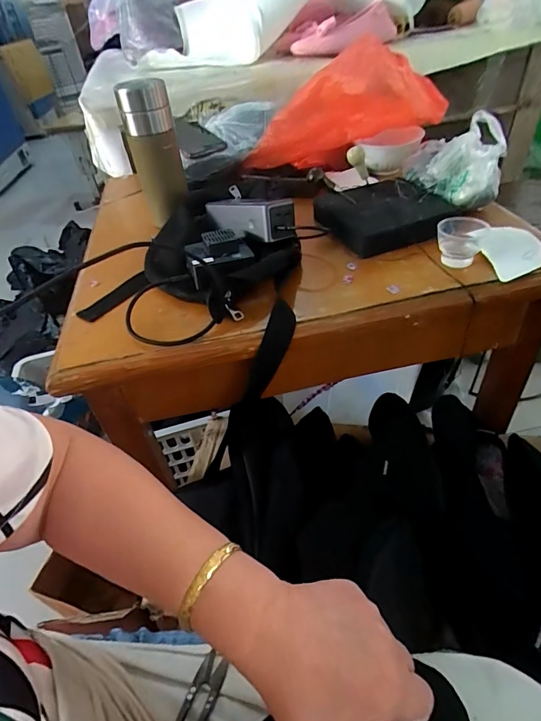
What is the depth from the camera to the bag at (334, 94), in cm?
69.2
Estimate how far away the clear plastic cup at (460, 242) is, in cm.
50.9
